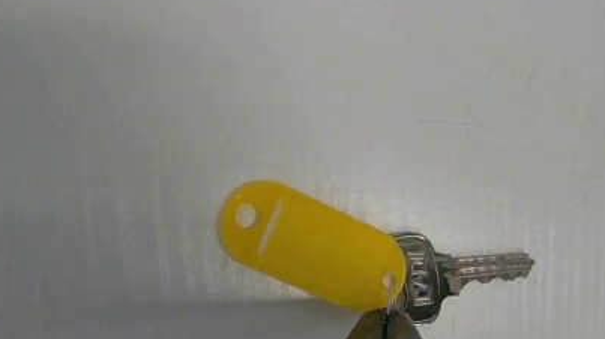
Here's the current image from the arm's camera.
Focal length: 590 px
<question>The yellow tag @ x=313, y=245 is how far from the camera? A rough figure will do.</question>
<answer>roughly 15 centimeters</answer>
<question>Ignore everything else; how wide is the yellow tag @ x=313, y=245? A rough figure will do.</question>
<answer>roughly 2 centimeters</answer>
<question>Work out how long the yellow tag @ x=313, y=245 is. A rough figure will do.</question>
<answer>roughly 5 centimeters</answer>
